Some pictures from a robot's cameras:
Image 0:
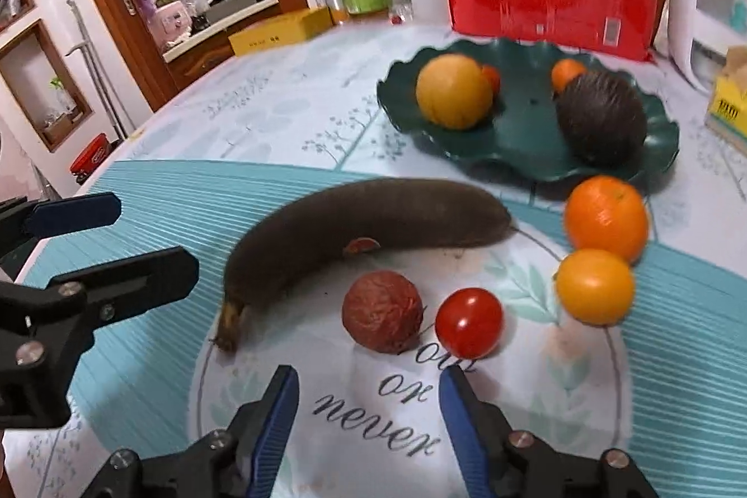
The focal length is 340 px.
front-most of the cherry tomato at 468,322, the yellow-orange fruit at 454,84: the cherry tomato
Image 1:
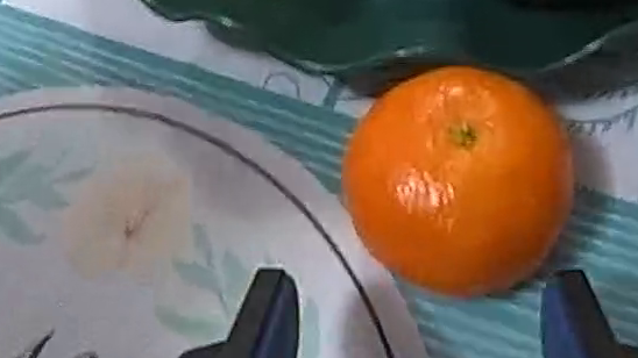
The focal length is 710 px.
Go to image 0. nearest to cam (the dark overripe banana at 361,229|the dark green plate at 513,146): the dark overripe banana
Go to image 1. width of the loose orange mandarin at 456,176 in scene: 4cm
